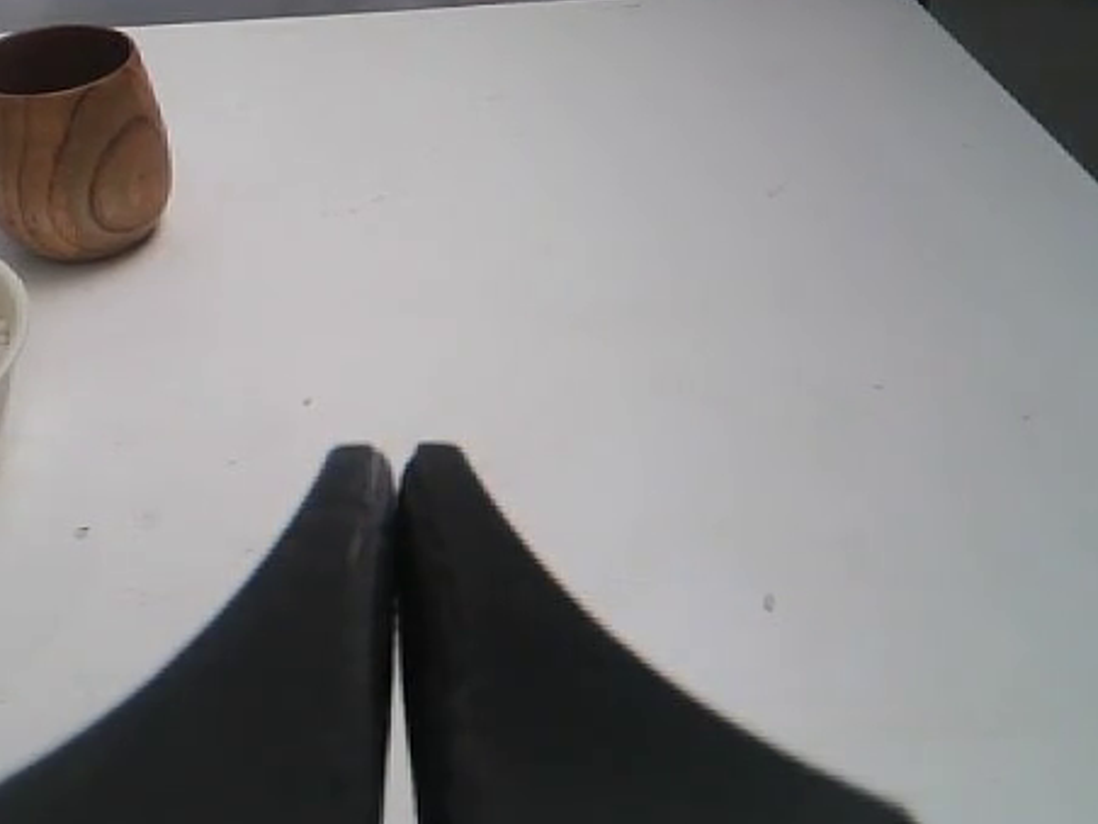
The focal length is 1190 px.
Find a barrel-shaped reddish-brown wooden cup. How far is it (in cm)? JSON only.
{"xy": [66, 139], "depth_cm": 44.8}
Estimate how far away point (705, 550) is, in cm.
34.5
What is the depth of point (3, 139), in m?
0.448
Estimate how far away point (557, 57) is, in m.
0.630
